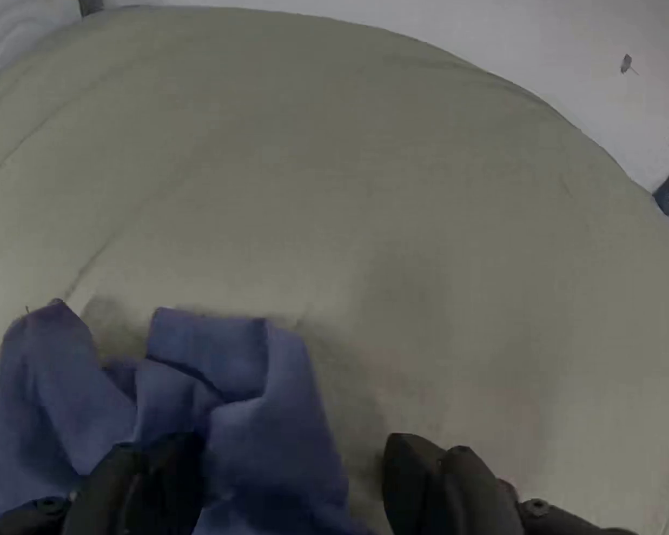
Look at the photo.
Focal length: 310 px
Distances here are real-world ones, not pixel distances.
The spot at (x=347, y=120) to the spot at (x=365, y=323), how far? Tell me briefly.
Estimated: 17.1 cm.
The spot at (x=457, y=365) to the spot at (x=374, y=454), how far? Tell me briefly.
Estimated: 5.5 cm.
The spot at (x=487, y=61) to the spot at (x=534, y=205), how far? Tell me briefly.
Estimated: 47.9 cm.
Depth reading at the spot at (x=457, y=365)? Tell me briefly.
12.9 cm.
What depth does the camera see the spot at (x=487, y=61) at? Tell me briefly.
48.9 cm, roughly.
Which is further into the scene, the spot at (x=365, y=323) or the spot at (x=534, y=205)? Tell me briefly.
The spot at (x=534, y=205) is further.
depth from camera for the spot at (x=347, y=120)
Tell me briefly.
About 23.0 cm from the camera.
